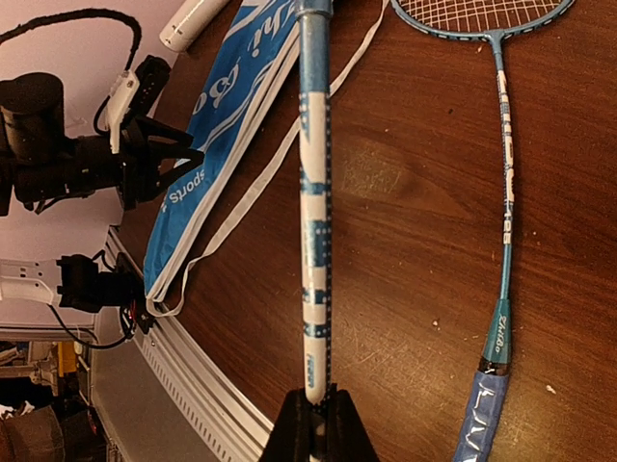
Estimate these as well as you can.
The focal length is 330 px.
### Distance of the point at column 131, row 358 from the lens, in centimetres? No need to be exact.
Roughly 53cm.

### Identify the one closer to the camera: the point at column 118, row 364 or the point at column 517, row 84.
The point at column 517, row 84.

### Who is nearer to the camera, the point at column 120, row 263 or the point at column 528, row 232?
The point at column 528, row 232.

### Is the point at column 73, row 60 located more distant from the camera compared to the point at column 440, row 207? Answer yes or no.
Yes.

